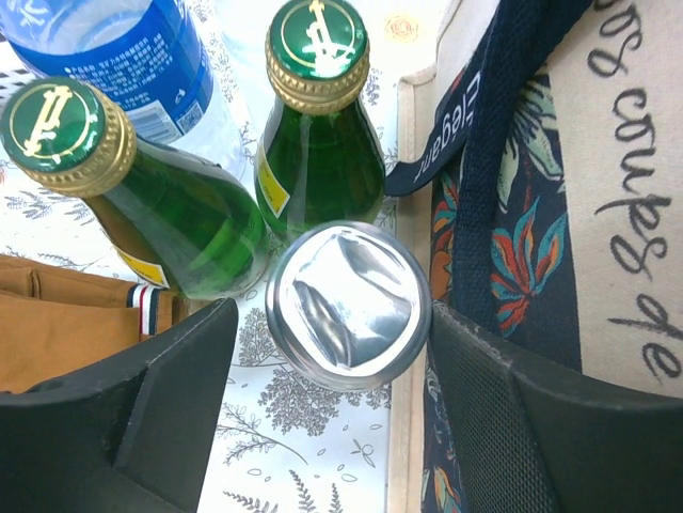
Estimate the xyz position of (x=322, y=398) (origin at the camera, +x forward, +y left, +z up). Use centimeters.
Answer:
(27.1, 0.7, -8.9)

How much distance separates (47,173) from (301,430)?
0.22m

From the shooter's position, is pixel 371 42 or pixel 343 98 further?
pixel 371 42

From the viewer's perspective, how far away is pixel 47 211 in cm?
28.4

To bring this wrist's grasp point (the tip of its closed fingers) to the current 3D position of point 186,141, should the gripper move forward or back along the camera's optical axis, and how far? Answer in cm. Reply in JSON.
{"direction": "forward", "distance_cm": 4.9}

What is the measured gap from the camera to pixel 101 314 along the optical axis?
229 mm

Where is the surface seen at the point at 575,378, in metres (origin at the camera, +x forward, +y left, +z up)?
(0.081, -0.048, -0.023)

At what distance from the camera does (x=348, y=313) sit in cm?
12.8

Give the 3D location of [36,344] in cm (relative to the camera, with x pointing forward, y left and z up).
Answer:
(22.8, 16.3, -4.6)

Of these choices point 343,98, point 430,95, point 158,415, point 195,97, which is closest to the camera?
point 158,415

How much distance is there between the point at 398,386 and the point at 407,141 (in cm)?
16.8

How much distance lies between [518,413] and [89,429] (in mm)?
73

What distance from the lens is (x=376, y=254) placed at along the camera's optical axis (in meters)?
0.13

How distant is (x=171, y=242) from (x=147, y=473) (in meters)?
0.09

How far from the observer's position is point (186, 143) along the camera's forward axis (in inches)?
7.88

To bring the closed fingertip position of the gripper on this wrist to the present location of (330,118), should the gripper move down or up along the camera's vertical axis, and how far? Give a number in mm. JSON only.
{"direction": "up", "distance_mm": 61}

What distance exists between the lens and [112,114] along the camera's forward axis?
0.10 meters

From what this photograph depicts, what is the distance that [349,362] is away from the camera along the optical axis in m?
0.12

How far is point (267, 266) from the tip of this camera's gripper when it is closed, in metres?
0.14

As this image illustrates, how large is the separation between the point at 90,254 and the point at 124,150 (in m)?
0.20

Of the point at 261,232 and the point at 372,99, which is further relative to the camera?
the point at 372,99

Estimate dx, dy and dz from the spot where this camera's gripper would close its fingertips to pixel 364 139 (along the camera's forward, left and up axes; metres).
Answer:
(0.004, -0.013, 0.062)

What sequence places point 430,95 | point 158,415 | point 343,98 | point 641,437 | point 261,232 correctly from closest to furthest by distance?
point 641,437, point 158,415, point 343,98, point 261,232, point 430,95

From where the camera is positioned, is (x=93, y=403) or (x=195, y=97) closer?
(x=93, y=403)

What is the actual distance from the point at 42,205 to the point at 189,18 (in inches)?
7.79

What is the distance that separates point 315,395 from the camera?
271 millimetres

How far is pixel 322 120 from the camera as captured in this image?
0.13 meters
